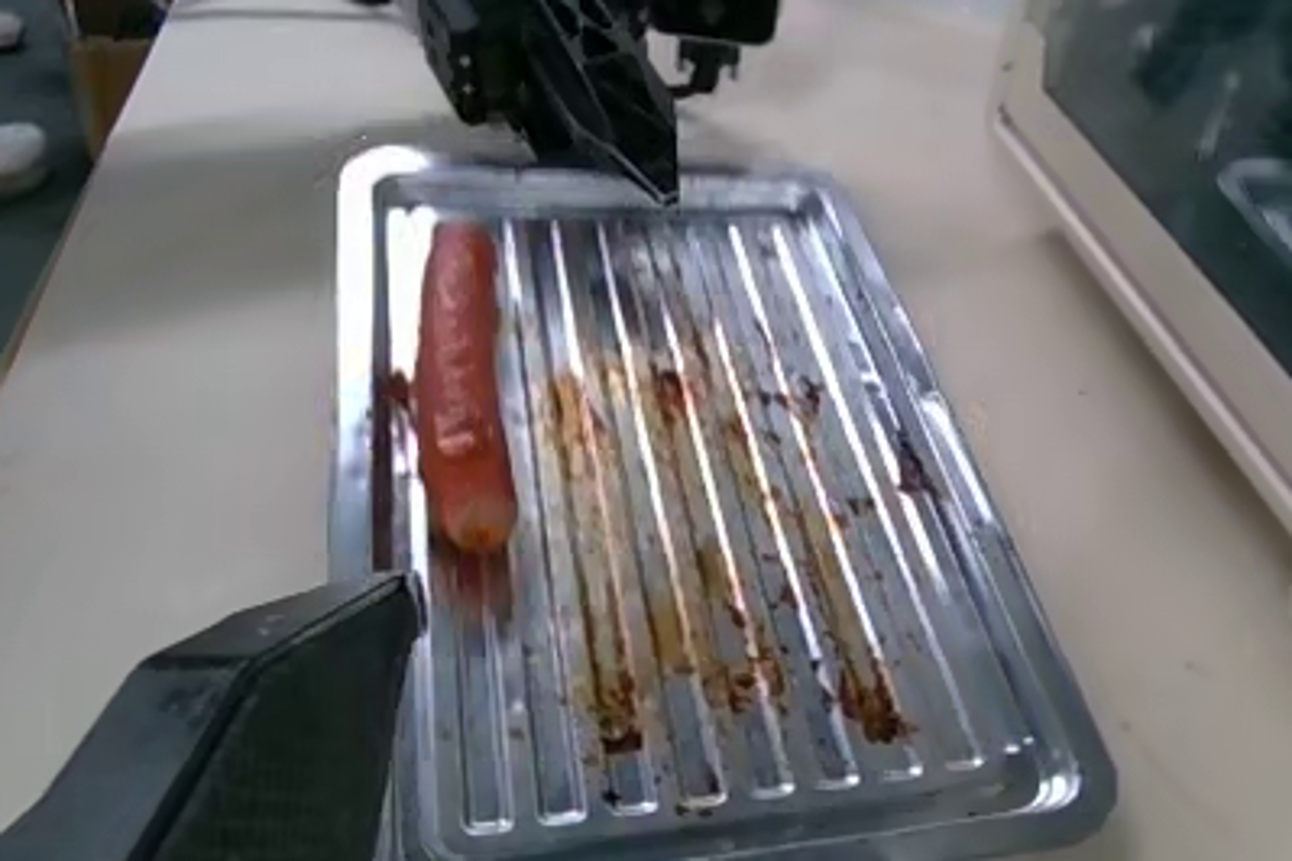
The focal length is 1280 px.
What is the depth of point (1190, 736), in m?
0.284
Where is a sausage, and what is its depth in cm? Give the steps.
Location: (461, 438)
Edge pixels: (416, 391), (496, 384)
Size in the image = sqrt((496 - 416)^2 + (391 - 384)^2) = 80 px
True size: about 1.9 cm
Distance = focal length * true size / size in the image = 1280 * 1.9 / 80 = 30.4 cm
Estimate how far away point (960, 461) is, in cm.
33.3
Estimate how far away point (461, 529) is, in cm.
27.4
